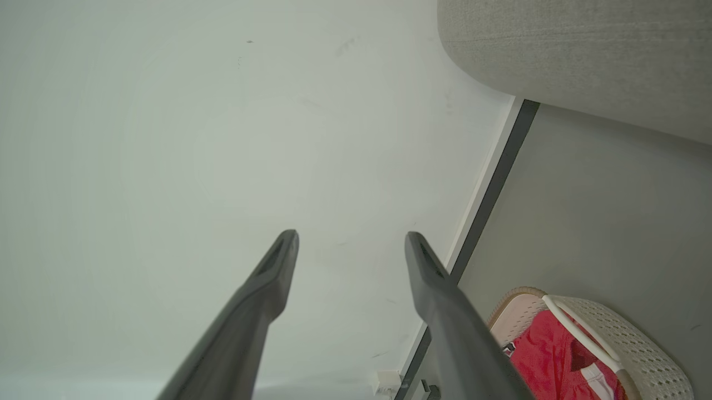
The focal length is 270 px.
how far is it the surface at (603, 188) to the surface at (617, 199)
around 30 mm
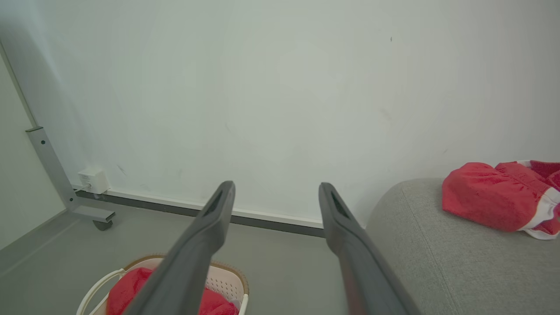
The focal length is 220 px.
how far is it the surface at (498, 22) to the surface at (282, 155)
around 548 mm
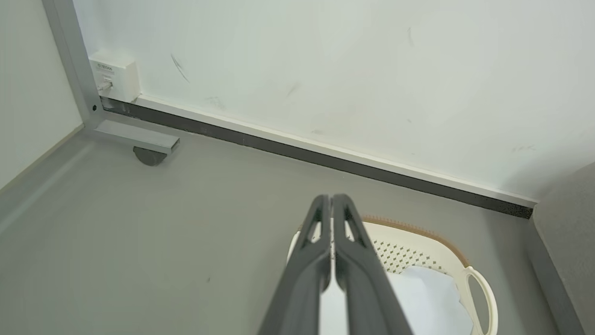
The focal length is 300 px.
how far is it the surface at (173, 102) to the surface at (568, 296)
around 951 mm
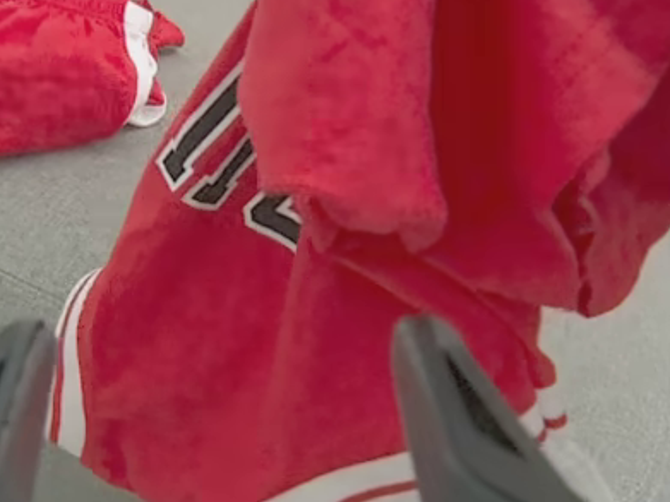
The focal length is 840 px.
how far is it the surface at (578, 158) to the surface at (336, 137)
around 51 mm
